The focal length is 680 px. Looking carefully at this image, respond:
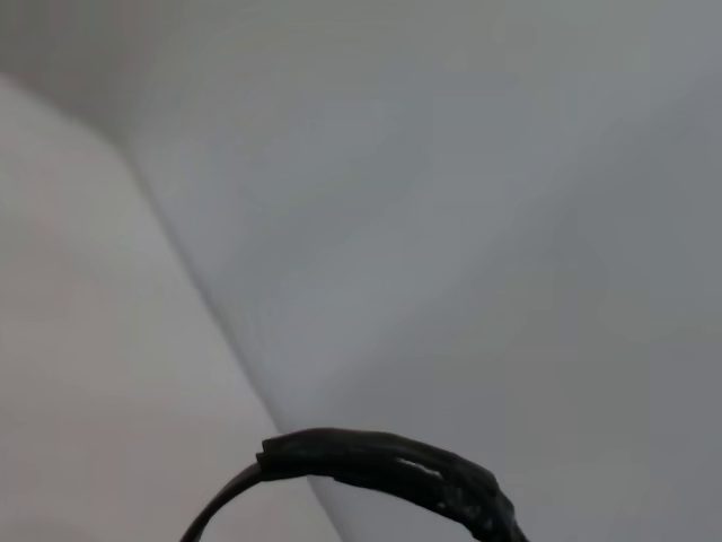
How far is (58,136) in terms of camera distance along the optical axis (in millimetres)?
711

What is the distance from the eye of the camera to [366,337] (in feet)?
1.775

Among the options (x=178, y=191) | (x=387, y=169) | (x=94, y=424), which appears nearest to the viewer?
(x=94, y=424)

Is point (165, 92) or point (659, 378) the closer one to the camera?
point (659, 378)

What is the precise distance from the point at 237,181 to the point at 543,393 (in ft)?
1.164

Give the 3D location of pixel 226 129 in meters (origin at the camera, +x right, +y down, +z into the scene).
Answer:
(-0.141, -0.142, 0.678)

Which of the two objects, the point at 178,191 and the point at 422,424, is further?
the point at 178,191

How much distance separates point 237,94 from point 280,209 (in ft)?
0.467

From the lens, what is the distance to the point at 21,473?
33.5cm

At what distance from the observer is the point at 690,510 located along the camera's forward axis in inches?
15.65

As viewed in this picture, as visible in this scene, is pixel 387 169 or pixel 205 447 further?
pixel 387 169

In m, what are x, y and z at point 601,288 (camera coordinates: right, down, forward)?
(0.153, 0.010, 0.449)

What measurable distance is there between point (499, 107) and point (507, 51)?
45mm

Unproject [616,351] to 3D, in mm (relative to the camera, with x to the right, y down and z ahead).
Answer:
(157, 50, 437)

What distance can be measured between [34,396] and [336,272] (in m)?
0.254

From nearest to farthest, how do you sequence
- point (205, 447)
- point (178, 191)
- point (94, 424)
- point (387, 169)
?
point (94, 424) → point (205, 447) → point (387, 169) → point (178, 191)

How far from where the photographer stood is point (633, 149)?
1.498 ft

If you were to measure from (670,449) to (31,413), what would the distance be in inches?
14.34

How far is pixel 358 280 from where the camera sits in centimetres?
55.6

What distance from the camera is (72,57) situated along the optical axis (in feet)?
2.691

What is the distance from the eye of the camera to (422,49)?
0.567 meters

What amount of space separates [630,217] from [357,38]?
0.967 ft

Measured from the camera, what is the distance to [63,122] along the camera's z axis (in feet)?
2.519
